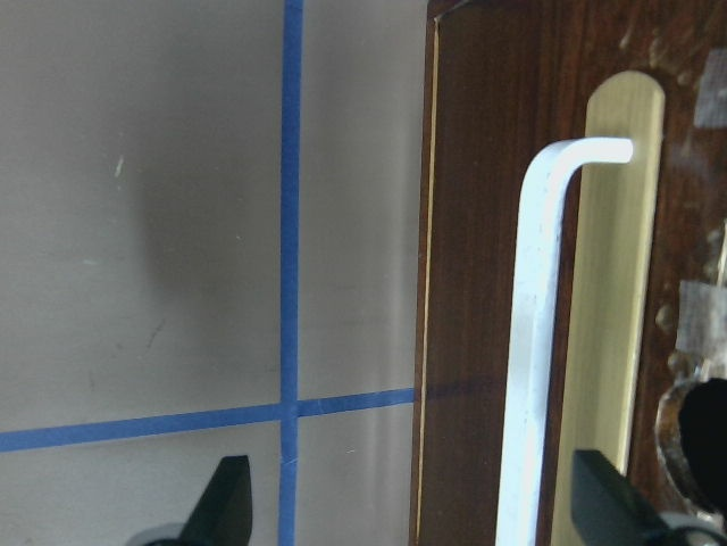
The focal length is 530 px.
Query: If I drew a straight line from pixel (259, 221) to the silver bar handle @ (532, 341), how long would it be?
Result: 169 millimetres
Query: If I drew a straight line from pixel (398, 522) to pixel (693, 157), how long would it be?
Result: 285 millimetres
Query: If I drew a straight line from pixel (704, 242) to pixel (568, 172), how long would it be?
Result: 41 millimetres
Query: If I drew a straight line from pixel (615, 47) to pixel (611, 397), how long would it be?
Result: 114 millimetres
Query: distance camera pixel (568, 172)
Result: 156 millimetres
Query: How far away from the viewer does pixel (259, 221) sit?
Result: 283 millimetres
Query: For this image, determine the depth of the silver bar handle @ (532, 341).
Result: 164 millimetres
